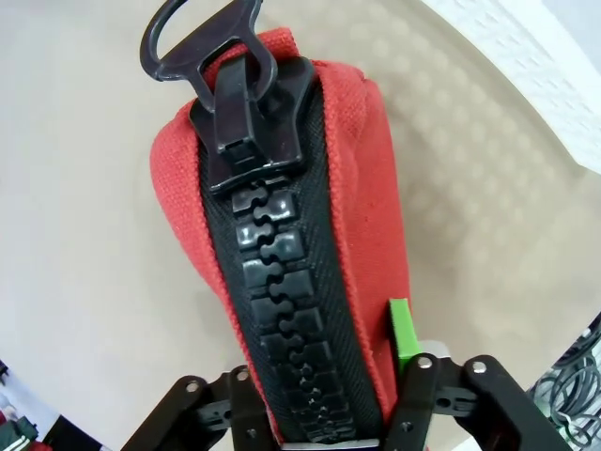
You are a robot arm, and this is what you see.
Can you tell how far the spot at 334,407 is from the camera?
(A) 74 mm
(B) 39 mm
A
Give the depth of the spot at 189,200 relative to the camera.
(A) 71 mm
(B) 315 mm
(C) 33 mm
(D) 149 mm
A
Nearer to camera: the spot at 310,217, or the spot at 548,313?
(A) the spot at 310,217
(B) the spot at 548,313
A
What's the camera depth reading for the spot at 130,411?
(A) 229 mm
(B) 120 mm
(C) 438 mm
A
